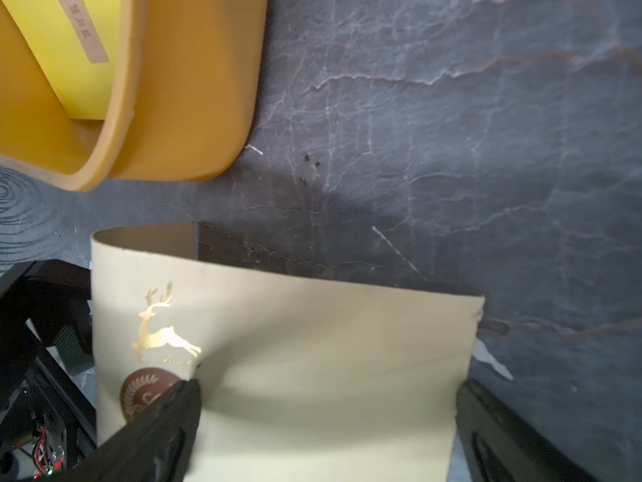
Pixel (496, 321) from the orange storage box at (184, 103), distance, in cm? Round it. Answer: 14
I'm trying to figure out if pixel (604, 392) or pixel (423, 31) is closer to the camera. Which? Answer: pixel (604, 392)
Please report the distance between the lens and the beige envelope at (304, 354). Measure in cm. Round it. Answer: 9
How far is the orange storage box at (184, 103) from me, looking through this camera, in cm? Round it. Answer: 11
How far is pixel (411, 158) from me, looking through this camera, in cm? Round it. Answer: 10
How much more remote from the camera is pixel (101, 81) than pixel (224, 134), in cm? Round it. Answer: 5
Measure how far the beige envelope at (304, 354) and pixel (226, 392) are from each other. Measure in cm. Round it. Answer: 3
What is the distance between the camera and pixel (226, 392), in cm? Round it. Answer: 9
